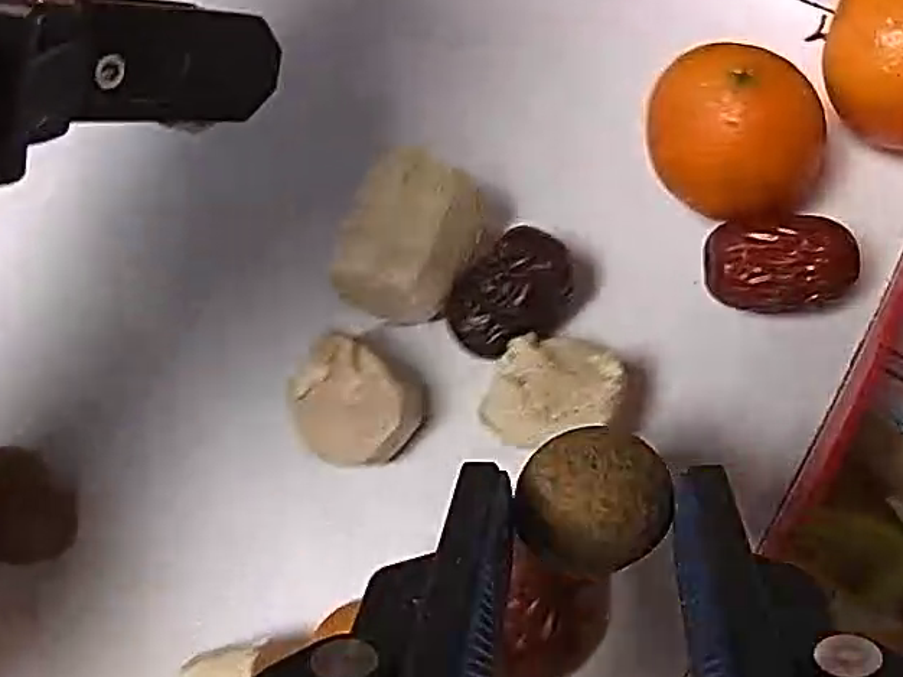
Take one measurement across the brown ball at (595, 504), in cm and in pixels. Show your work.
Actual span: about 2.1 cm
Edges: (595, 427), (595, 579)
Span in pixels = 579 - 427 = 152 px
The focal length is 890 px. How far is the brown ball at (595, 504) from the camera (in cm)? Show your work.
Depth = focal length * actual span / span in pixels = 890 * 2.1 / 152 = 12.3 cm
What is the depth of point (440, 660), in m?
0.074
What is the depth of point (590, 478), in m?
0.114
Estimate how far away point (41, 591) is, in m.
0.168
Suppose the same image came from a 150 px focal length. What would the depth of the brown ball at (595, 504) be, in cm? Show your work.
Depth = focal length * actual span / span in pixels = 150 * 2.1 / 152 = 2.1 cm
